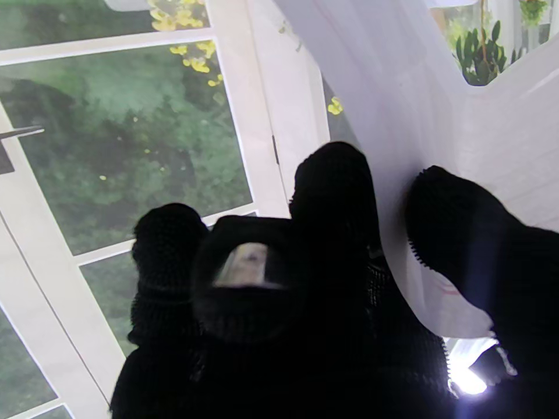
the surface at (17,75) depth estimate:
30.8 cm
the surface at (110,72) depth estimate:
33.5 cm
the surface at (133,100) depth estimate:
35.0 cm
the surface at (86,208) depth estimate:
36.1 cm
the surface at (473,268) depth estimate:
6.9 cm
